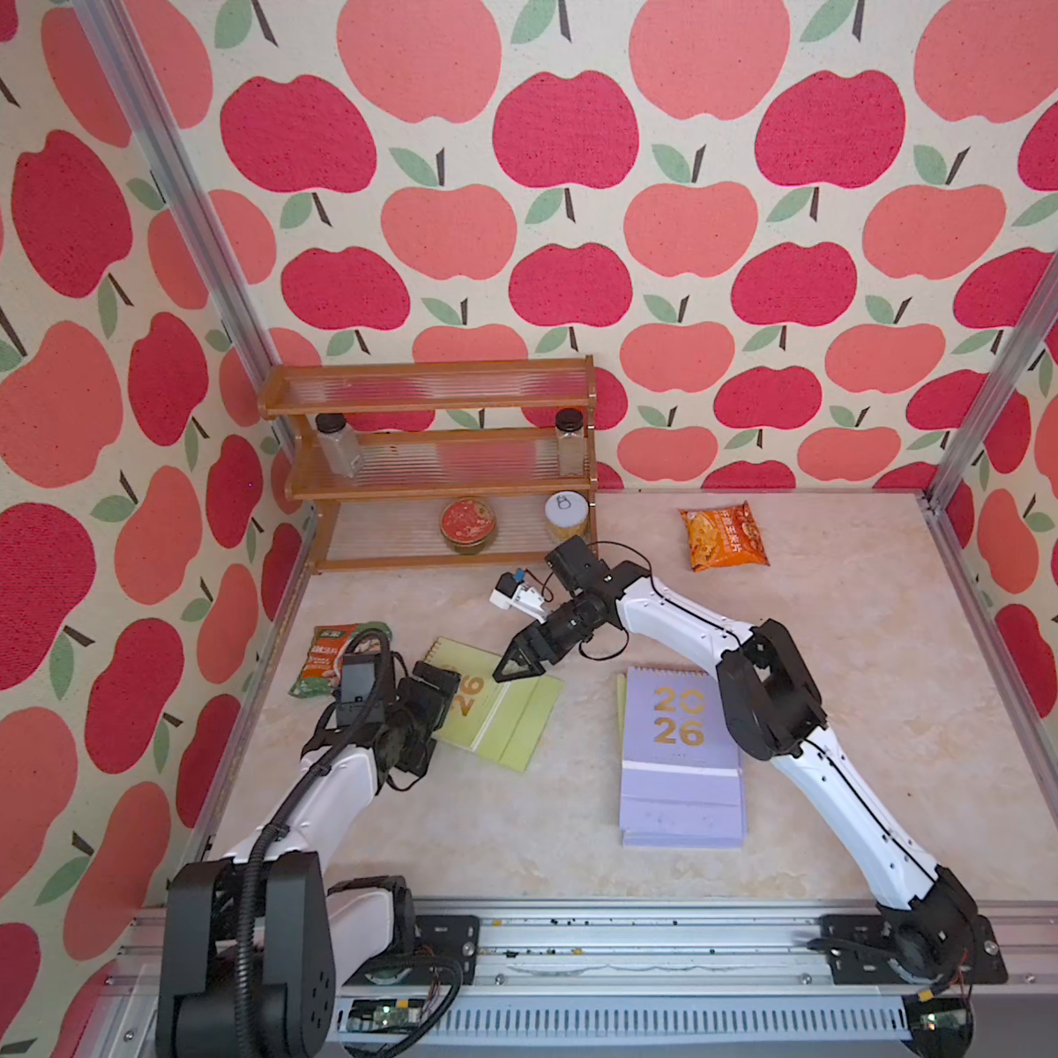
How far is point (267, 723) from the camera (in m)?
0.942
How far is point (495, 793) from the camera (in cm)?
87.8
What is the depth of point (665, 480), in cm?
125.9
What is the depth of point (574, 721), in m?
0.946
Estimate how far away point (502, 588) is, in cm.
93.0
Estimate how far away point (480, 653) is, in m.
0.996
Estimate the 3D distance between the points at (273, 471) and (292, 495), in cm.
13.4
